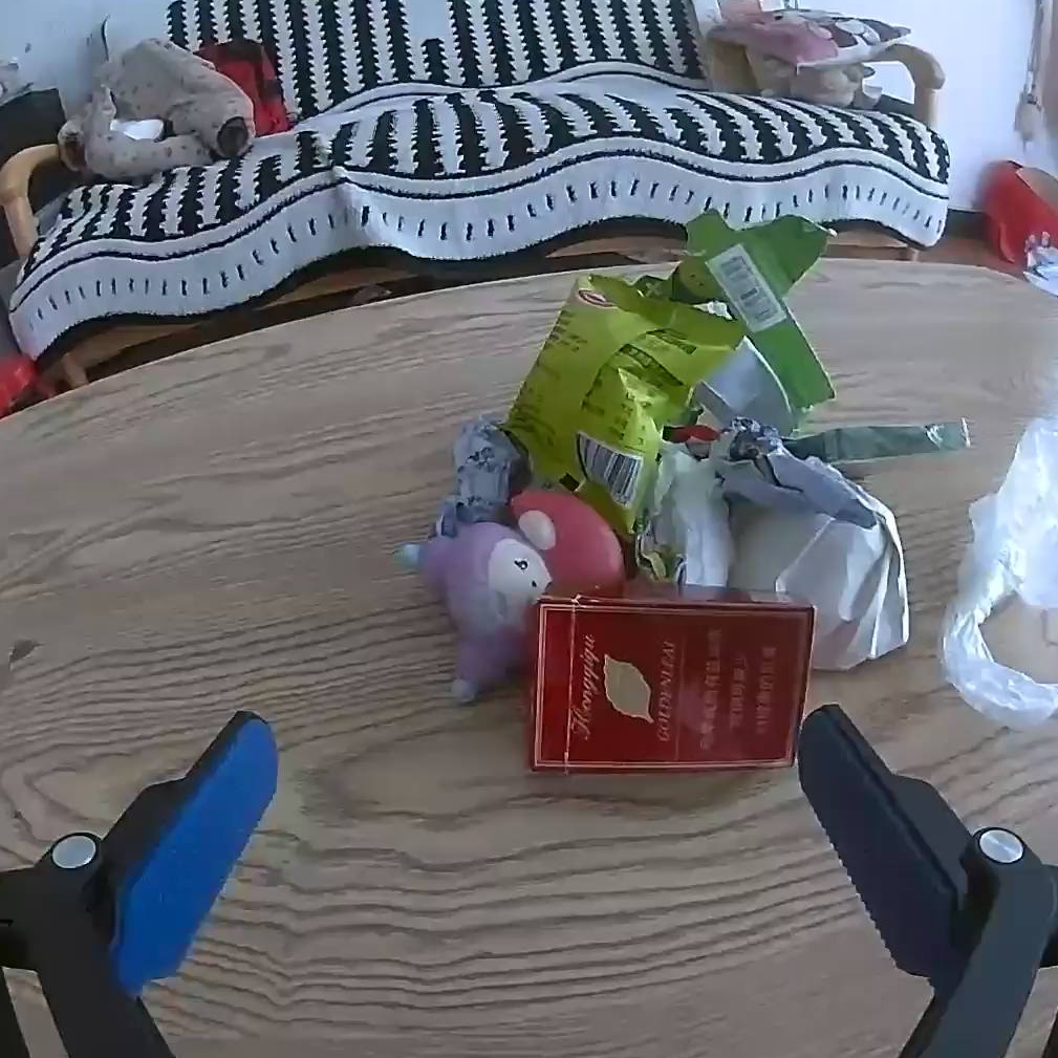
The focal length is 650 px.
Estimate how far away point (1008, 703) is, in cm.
19.2
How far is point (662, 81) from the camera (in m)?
1.104
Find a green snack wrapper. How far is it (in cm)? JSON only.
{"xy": [610, 380], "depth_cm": 21.1}
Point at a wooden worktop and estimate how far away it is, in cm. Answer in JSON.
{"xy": [423, 952], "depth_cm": 16.7}
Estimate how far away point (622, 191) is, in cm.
83.7
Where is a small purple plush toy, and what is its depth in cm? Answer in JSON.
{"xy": [492, 590], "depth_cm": 22.0}
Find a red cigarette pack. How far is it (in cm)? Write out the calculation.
Position in the image: (668, 683)
Edge pixels: (668, 771), (670, 587)
Span in the image = √((670 − 668)² + (771 − 587)²) = 184 px
Real span ≈ 5.8 cm
Distance from the camera = focal length × real span / span in the image = 650 × 5.8 / 184 = 20.5 cm
